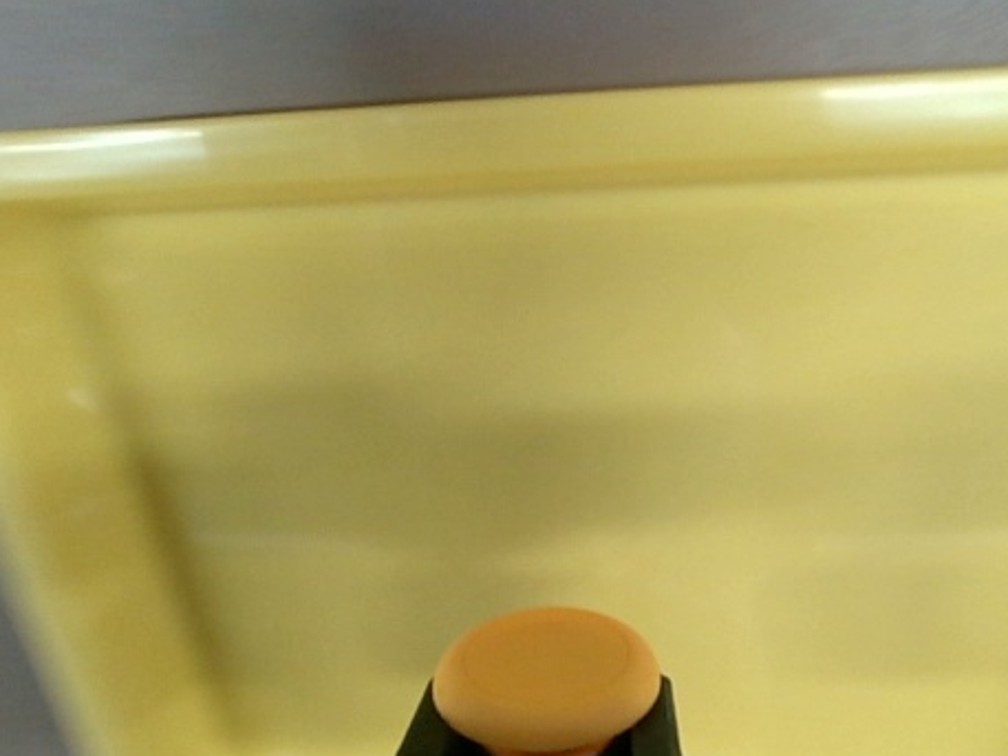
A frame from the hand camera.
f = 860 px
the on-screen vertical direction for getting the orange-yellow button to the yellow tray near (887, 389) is up
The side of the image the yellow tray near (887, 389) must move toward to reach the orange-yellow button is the left.
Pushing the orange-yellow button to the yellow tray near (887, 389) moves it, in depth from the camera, farther
